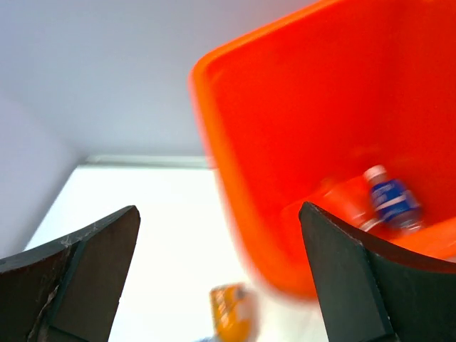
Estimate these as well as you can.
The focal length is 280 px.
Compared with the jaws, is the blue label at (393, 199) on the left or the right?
right

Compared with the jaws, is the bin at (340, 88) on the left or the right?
right

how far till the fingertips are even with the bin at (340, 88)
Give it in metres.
0.261

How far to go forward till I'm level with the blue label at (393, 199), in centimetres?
16.3

